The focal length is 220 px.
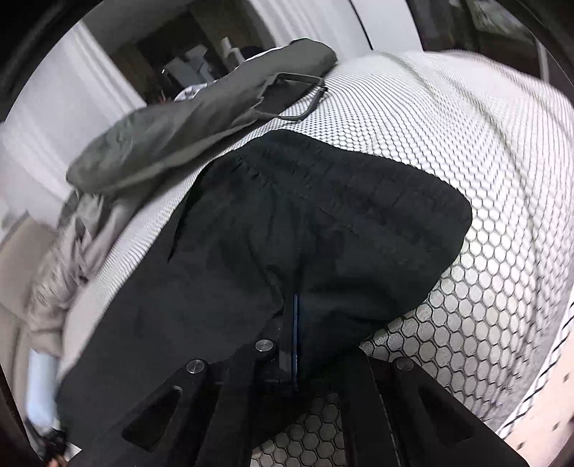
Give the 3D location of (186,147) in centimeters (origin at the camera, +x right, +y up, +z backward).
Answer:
(-23.3, 21.2, -41.0)

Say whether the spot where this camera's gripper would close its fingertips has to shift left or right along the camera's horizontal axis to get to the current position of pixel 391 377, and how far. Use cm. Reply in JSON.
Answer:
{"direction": "right", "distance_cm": 3.7}

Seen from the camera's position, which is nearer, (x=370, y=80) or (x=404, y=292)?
(x=404, y=292)

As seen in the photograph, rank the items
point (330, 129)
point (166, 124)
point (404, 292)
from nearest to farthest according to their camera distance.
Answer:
point (404, 292) < point (330, 129) < point (166, 124)

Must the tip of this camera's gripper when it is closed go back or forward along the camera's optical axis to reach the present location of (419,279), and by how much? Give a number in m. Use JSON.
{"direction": "back", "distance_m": 0.027}

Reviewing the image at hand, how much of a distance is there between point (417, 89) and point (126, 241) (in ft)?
2.321

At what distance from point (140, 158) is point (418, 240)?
547 millimetres

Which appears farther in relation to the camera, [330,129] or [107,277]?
[107,277]

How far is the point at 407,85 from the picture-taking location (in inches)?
9.98

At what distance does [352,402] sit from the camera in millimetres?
54

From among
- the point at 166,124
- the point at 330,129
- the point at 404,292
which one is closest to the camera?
the point at 404,292

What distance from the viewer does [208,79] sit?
2.494 m

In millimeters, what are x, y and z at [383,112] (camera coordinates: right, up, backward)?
(121, 173, -235)

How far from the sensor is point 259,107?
0.394 metres

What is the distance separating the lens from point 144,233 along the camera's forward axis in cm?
41.0

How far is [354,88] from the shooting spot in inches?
12.99

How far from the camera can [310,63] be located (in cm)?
43.7

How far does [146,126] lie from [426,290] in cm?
56.5

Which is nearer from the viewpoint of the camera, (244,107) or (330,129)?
(330,129)

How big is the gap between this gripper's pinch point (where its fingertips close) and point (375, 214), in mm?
76

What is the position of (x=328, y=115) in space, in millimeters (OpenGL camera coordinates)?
(57, 200, -297)

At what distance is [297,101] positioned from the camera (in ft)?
1.383

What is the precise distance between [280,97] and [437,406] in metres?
0.519

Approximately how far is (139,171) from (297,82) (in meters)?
0.429

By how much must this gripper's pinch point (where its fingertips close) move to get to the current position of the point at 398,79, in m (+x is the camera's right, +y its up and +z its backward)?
(0.193, 0.335, -0.153)

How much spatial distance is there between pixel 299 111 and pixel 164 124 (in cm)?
29.2

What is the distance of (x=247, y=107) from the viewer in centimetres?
39.2
